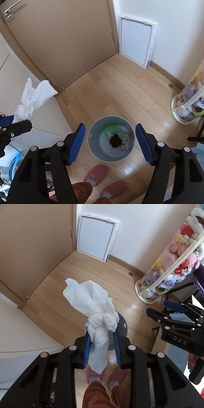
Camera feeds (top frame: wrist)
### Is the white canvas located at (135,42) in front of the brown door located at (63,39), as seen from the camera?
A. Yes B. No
B

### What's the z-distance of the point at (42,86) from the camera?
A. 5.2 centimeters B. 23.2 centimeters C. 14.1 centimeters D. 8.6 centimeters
C

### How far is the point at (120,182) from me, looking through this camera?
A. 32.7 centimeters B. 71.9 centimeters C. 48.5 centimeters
C

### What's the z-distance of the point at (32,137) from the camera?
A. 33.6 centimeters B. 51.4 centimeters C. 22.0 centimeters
A

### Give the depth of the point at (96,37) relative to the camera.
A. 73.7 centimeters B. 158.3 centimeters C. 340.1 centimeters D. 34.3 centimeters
A

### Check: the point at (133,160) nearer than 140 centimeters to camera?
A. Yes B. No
A

